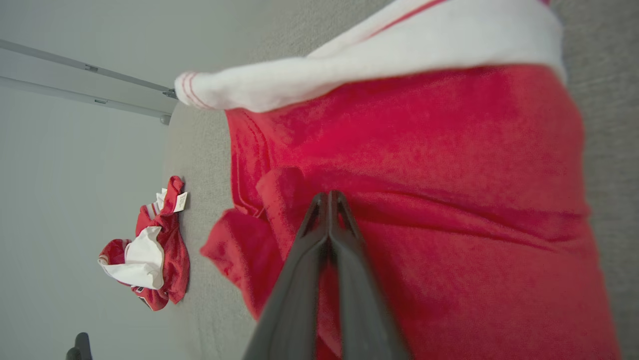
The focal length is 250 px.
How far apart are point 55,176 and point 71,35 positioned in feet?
1.478

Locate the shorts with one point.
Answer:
[449, 200]

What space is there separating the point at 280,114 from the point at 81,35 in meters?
0.979

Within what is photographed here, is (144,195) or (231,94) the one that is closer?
(231,94)

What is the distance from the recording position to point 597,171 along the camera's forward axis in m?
0.089

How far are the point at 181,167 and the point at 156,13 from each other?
50.4cm

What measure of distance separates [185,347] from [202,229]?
7.63 inches

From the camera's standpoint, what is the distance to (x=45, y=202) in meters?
0.753

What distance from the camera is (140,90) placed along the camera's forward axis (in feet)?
3.236

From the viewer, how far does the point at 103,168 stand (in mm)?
875

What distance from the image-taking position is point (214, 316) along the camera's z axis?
0.925 feet

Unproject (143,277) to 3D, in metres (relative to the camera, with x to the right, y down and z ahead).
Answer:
(-0.247, 0.138, 0.334)

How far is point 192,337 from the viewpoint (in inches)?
13.18

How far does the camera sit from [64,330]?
740mm

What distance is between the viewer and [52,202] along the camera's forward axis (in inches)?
30.20

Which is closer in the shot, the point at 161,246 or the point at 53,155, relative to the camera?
the point at 161,246

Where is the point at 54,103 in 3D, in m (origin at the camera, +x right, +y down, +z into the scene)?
(-0.905, -0.253, 0.787)

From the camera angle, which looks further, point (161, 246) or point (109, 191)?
point (109, 191)
